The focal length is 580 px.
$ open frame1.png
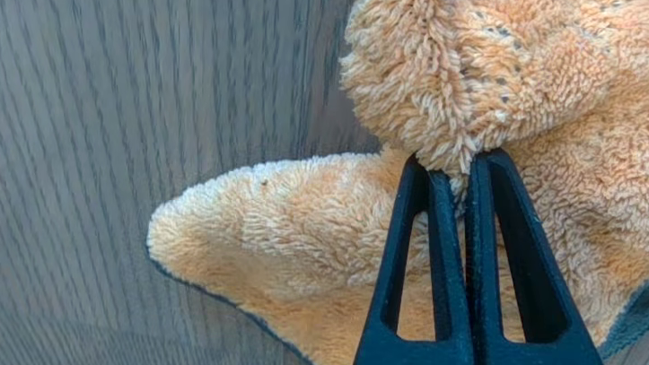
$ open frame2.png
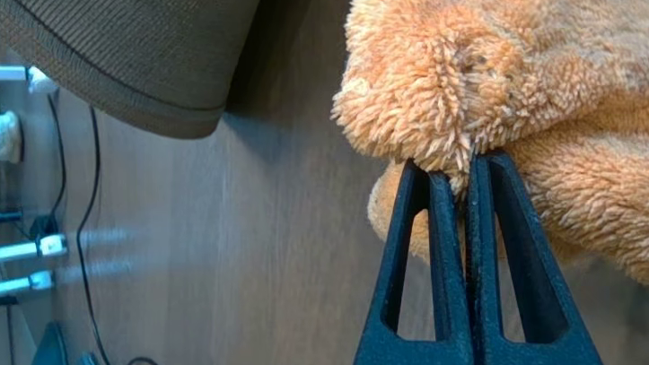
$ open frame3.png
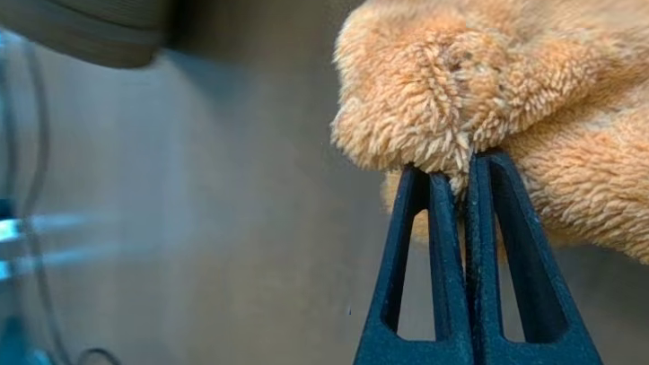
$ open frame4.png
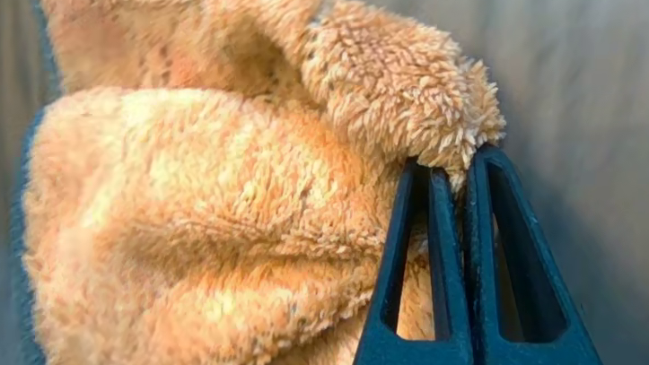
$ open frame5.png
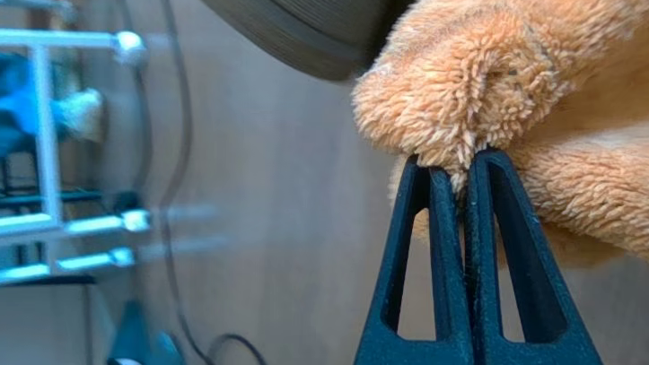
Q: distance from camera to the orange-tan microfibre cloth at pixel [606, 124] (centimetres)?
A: 14.1
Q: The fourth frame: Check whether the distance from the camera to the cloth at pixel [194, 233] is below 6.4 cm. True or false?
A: false
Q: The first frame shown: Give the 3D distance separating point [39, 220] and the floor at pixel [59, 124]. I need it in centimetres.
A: 5.0
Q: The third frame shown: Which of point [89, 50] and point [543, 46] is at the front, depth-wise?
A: point [543, 46]
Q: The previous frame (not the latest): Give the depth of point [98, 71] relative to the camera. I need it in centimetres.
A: 15.8
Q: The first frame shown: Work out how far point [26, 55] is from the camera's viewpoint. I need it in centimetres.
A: 20.1
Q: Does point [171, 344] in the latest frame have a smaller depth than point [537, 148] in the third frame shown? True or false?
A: false
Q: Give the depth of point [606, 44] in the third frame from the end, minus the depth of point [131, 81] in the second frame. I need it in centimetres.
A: -26.1
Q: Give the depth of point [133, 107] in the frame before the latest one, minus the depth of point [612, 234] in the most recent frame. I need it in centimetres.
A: 2.9
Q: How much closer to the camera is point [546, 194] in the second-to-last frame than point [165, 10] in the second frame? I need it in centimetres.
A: 23.2
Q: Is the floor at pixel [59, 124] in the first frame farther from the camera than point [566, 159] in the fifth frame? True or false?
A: true
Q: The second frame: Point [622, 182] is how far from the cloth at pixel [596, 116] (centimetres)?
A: 1.8
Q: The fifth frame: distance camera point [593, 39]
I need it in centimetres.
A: 13.0
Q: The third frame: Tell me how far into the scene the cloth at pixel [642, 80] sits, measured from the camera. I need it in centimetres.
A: 12.7
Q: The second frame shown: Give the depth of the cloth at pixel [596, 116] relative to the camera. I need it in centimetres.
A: 12.7
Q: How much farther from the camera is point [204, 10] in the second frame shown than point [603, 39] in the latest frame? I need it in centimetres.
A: 24.0
